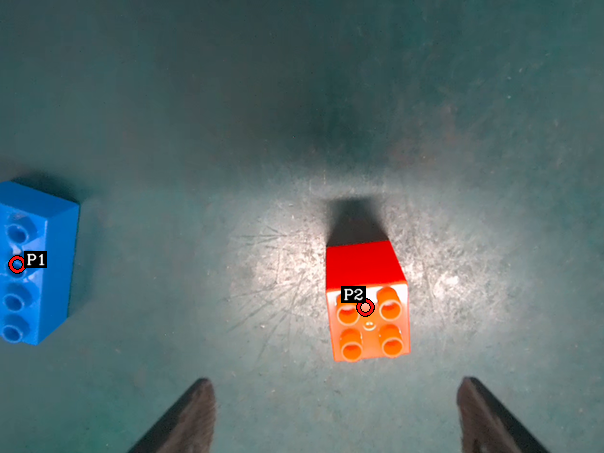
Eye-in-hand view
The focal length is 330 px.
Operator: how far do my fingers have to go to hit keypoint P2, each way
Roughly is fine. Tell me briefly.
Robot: Move the gripper 1 centimeter to the right, 0 centimeters up and 4 centimeters forward.
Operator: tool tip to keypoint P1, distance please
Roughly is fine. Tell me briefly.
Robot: Something like 15 centimeters.
